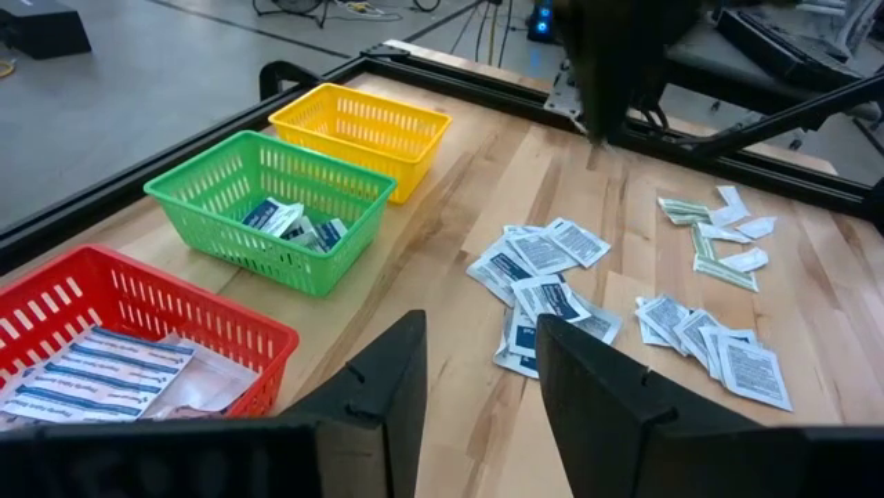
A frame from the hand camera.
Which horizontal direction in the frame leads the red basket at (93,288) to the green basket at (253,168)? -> right
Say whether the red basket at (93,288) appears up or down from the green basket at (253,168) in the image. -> down
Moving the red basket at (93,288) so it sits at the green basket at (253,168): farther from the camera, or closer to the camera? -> farther
